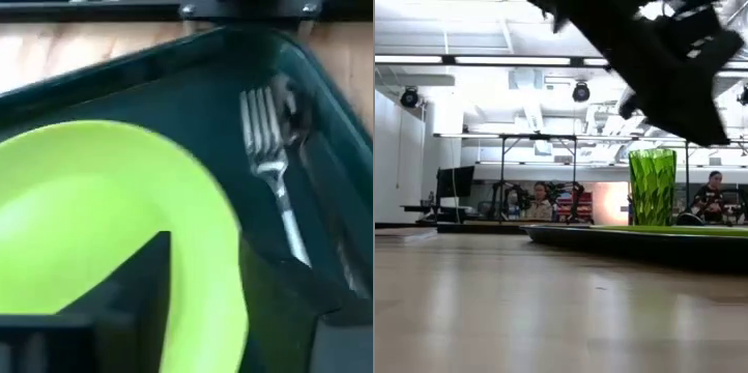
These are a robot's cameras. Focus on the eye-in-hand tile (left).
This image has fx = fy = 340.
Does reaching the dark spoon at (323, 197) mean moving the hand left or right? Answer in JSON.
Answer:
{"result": "right"}
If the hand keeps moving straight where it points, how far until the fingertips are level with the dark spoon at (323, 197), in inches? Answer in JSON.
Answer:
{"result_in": 4.4}
